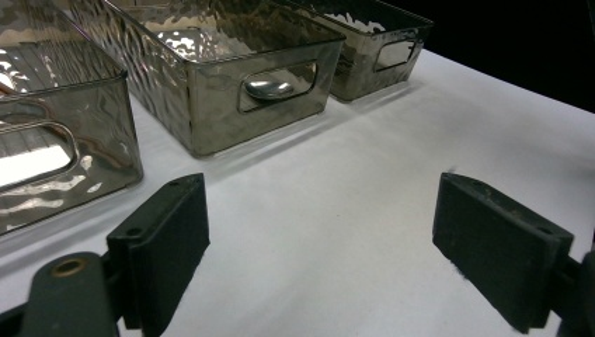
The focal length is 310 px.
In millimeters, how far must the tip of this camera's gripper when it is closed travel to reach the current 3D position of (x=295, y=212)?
98

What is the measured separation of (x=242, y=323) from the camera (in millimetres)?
148

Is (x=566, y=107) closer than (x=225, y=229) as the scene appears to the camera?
No

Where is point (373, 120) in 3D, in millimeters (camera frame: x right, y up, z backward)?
(81, 52, -323)

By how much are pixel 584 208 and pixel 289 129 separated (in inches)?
10.61

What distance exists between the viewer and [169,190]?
0.086 metres

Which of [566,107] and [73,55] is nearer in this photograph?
[73,55]

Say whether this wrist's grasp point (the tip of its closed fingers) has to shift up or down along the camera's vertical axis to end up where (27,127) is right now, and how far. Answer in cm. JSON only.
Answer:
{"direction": "up", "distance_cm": 2.6}

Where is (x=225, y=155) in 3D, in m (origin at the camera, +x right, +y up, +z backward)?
(-0.057, 0.011, -0.240)

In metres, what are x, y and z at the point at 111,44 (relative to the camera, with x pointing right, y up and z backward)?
(-0.164, 0.110, -0.266)

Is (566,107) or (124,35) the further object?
(566,107)

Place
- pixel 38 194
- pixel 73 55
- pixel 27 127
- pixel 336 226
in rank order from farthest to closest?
1. pixel 73 55
2. pixel 336 226
3. pixel 38 194
4. pixel 27 127

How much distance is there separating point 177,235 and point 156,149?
0.582ft

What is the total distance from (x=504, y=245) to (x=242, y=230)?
0.146m

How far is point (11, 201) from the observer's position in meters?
0.151

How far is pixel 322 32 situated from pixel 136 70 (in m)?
0.166

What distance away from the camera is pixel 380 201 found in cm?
23.1

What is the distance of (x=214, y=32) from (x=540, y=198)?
0.432 meters

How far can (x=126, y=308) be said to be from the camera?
0.215ft

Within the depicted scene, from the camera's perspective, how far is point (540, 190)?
0.276 meters

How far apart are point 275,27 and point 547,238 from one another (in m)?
0.332

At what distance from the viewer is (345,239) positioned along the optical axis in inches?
7.80

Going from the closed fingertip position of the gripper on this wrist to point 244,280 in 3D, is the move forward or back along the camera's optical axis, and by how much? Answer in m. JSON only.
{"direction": "forward", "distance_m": 0.052}

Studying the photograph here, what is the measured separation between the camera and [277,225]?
0.197 m

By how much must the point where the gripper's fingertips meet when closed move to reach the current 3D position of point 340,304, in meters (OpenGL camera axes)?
(0.014, -0.066, -0.051)

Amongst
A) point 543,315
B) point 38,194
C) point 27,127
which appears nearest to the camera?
point 543,315

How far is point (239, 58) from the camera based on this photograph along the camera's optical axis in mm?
198
